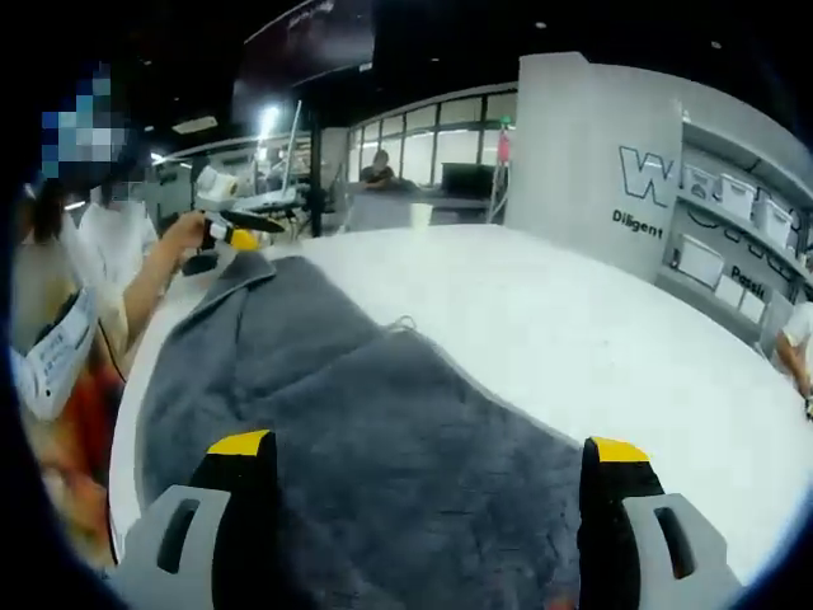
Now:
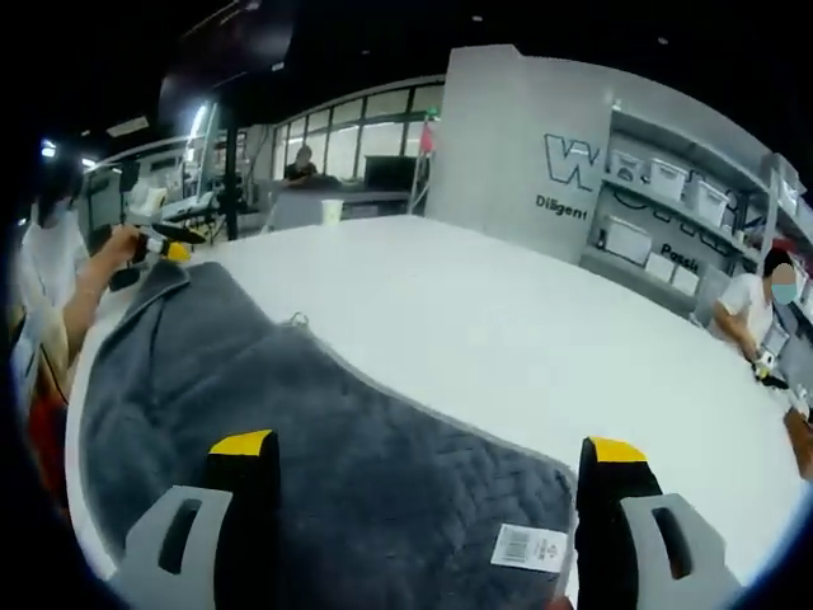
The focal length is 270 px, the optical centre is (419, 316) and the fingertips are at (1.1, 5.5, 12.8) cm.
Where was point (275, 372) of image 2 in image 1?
[388, 377]
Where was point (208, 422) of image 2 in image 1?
[304, 422]
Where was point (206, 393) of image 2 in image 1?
[305, 391]
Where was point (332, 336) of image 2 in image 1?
[442, 342]
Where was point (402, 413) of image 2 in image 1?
[518, 428]
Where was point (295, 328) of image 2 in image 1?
[406, 333]
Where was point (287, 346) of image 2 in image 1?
[402, 351]
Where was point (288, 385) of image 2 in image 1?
[402, 391]
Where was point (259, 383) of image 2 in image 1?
[369, 386]
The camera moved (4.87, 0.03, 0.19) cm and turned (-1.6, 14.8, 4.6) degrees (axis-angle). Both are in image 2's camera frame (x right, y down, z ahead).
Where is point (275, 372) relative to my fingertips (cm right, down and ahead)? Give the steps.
Match in image 1: (388, 377)
Lens distortion: too large to triangulate
Depth by eye ≈ 22.5 cm
Right of the camera ≈ -13.7 cm
Down from the camera ≈ 5.4 cm
Offset = (right, down, depth) - fingertips = (-13.7, 5.4, 22.5) - (1.1, 5.5, 12.8) = (-14.8, -0.1, 9.7) cm
Between the fingers? no
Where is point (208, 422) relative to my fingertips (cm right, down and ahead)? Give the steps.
Match in image 1: (304, 422)
Lens distortion: too large to triangulate
Depth by eye ≈ 15.8 cm
Right of the camera ≈ -17.3 cm
Down from the camera ≈ 8.8 cm
Offset = (right, down, depth) - fingertips = (-17.3, 8.8, 15.8) - (1.1, 5.5, 12.8) = (-18.4, 3.3, 3.0) cm
Between the fingers? no
